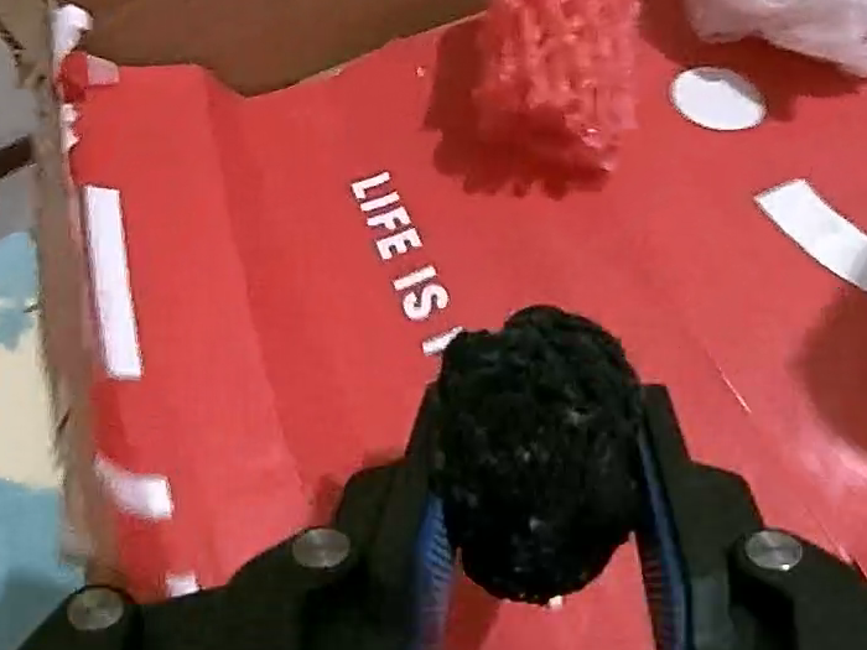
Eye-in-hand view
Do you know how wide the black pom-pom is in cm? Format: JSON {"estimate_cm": 2.8}
